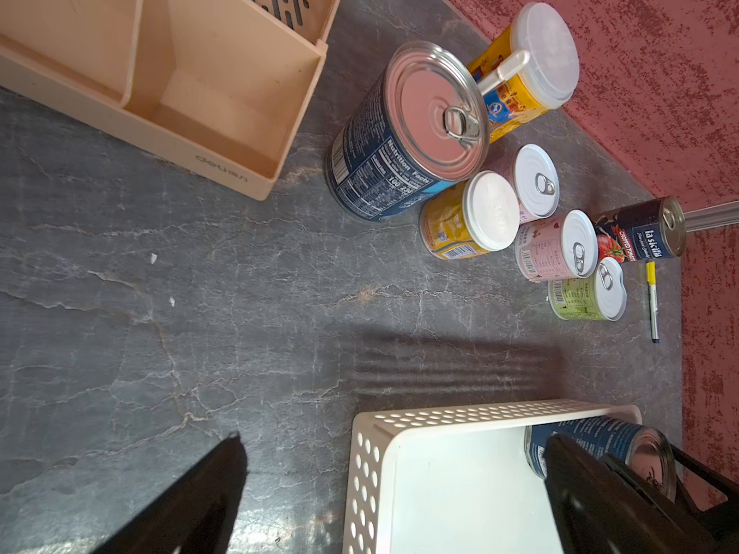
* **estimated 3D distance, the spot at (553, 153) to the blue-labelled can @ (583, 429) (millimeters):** 353
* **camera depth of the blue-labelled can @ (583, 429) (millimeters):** 303
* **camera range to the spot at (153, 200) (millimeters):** 222
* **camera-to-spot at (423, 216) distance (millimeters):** 312
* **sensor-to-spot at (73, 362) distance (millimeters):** 198
